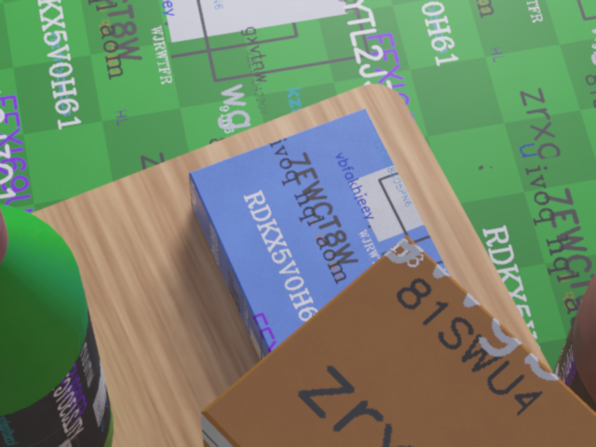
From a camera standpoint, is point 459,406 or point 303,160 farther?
point 303,160

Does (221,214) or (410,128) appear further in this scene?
(410,128)

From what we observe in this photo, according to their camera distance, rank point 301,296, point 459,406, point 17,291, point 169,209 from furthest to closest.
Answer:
point 169,209, point 301,296, point 17,291, point 459,406

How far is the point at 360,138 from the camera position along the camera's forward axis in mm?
667

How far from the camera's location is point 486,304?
0.668 metres

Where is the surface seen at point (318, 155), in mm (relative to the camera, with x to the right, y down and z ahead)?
(7, -25, 664)

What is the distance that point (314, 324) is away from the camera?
336mm

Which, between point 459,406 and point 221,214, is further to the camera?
point 221,214

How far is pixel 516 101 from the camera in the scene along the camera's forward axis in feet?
2.321

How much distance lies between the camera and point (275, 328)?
2.076 ft

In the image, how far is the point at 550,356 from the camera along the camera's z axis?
0.659 meters

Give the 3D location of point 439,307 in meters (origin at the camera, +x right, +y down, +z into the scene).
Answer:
(0.027, 0.016, 0.338)

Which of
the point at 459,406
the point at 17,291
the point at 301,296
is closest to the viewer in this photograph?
the point at 459,406

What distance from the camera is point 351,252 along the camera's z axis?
0.646 meters

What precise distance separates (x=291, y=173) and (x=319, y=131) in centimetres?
2.1

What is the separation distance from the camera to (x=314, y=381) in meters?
0.331

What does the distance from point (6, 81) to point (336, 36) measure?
134mm

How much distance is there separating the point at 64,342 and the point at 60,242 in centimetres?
3.2

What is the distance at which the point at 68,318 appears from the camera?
1.736 ft

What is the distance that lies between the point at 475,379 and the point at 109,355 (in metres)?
0.342

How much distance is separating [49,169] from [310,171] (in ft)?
0.347

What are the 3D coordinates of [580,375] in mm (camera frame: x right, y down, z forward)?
(89, 48, 558)

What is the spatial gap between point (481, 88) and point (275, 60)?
84mm
